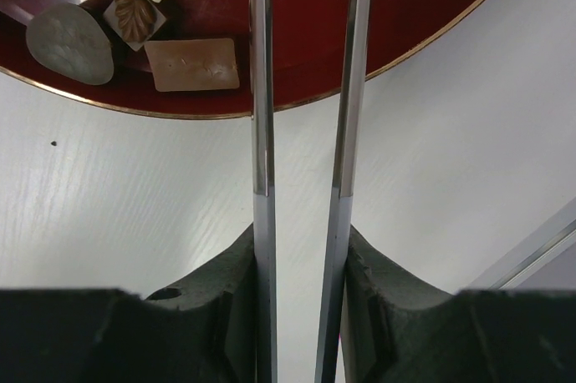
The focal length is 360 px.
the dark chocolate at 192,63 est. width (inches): 0.8
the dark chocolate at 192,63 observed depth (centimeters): 14.8
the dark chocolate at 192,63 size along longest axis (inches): 1.4
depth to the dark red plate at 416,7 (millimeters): 145
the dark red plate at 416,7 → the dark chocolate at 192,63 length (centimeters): 9.4
